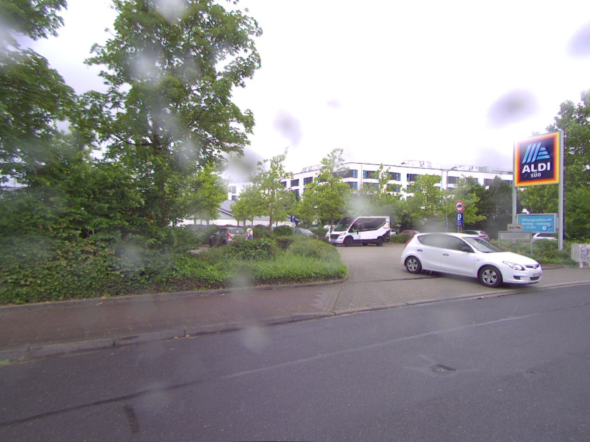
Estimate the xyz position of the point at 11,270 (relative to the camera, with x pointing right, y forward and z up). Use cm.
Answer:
(-505, 620, -85)

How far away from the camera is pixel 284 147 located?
32641 mm

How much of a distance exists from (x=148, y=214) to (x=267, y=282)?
3.37 meters

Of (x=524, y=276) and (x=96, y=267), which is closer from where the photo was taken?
(x=96, y=267)

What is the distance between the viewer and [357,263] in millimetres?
13882

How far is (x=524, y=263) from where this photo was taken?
10.8m

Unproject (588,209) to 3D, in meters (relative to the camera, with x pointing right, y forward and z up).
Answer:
(18.15, 23.62, 0.71)

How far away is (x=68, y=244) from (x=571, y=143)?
105ft

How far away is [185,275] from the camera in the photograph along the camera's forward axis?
795 cm

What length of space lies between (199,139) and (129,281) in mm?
4476

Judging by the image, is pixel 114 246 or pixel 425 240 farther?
pixel 425 240

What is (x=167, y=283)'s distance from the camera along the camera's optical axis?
776cm

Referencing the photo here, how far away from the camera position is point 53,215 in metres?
6.71

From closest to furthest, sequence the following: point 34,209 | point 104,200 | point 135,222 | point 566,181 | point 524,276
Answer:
point 34,209 < point 104,200 < point 135,222 < point 524,276 < point 566,181

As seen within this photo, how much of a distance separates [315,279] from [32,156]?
7037 mm

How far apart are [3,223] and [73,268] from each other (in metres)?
1.54

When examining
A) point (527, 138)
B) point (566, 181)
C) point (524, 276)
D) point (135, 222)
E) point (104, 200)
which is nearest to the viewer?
point (104, 200)

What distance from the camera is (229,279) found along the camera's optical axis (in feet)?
28.0

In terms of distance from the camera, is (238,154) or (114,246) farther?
(238,154)

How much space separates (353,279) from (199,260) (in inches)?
176

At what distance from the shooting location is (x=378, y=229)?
34672 millimetres

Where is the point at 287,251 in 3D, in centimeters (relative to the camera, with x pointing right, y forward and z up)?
(-26, 1193, -95)

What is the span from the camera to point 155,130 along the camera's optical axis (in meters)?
8.59
